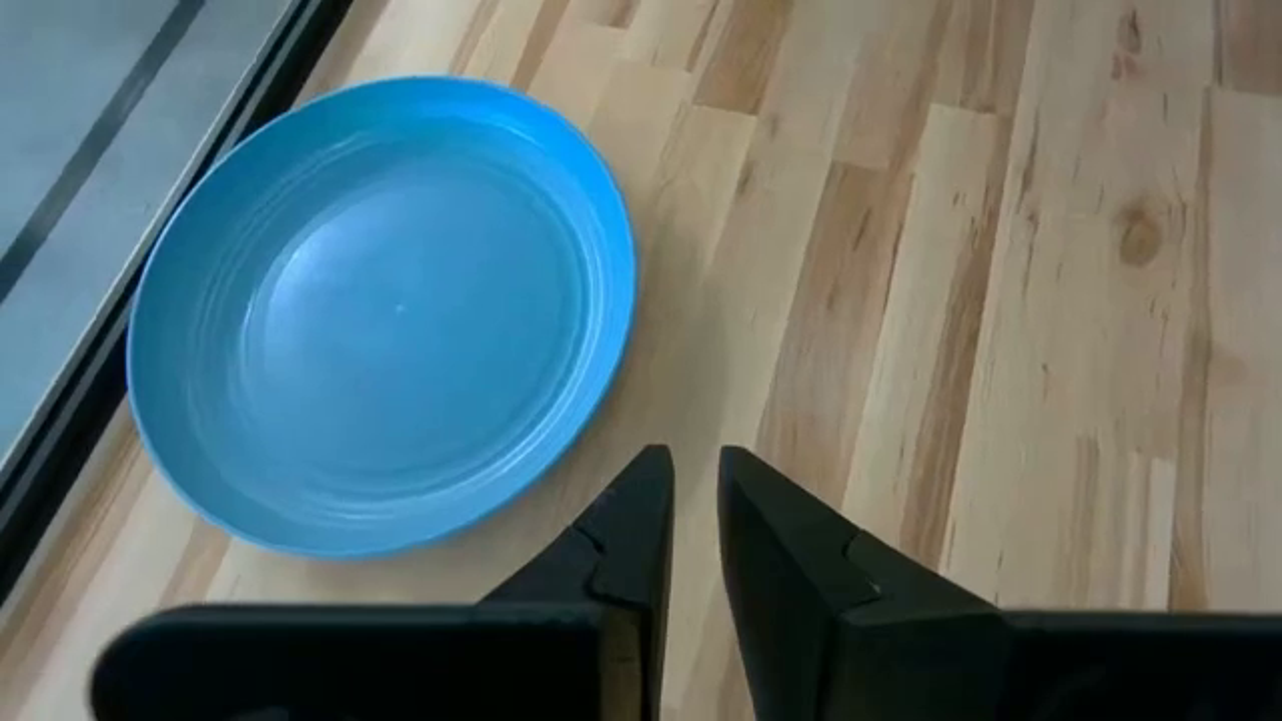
Quick check: the plate wider than 5 in? Return a boolean.
True
How far does the plate lie from the point of view of this shot? A rough figure will do.
About 13 in.
